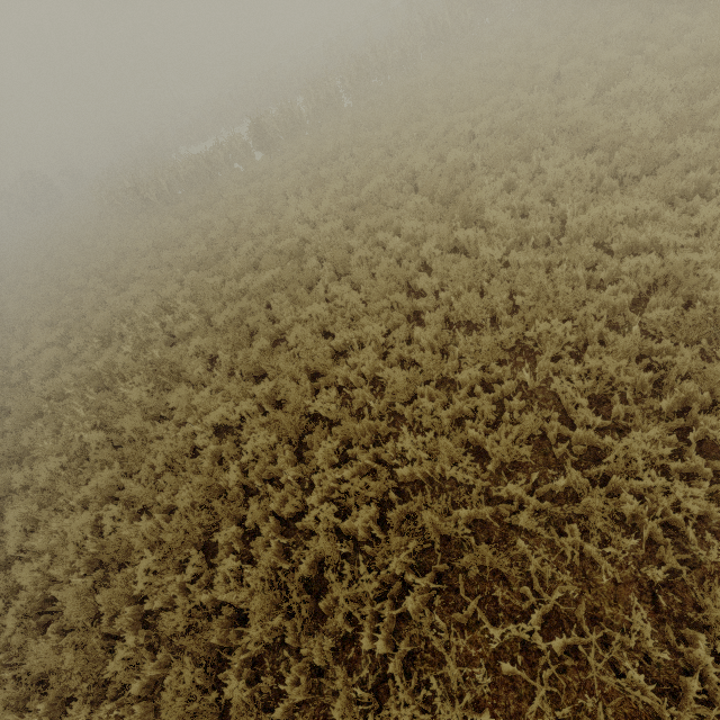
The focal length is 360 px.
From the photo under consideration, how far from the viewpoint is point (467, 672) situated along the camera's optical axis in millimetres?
3572

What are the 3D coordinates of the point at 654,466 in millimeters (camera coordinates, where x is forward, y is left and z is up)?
(3975, -3248, -1174)

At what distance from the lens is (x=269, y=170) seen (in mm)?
16531

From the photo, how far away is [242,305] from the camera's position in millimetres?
9039

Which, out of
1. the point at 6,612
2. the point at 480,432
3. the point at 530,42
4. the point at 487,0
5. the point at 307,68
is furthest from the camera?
the point at 307,68

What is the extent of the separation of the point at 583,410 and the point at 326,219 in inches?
378

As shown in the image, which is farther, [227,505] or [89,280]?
[89,280]

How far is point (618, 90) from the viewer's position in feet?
28.7

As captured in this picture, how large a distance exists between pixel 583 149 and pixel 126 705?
41.8ft

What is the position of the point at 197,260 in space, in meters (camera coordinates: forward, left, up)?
(12.55, 5.67, 3.47)

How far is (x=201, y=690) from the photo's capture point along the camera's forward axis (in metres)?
4.17

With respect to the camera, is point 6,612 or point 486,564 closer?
point 486,564

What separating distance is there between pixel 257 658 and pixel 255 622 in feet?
2.16

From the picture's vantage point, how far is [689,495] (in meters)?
3.54

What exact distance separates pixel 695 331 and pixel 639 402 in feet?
3.48

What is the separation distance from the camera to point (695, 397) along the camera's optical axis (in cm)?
422

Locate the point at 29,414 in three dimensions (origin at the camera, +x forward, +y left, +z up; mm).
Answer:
(9820, 9007, -1488)

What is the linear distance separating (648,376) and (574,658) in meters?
3.26

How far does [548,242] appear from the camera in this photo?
23.4 feet

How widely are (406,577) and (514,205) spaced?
7444 mm

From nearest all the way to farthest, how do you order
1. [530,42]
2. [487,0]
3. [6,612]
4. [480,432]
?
[480,432] < [6,612] < [530,42] < [487,0]

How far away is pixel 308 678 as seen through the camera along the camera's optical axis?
13.2 ft

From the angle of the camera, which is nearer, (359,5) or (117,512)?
(117,512)
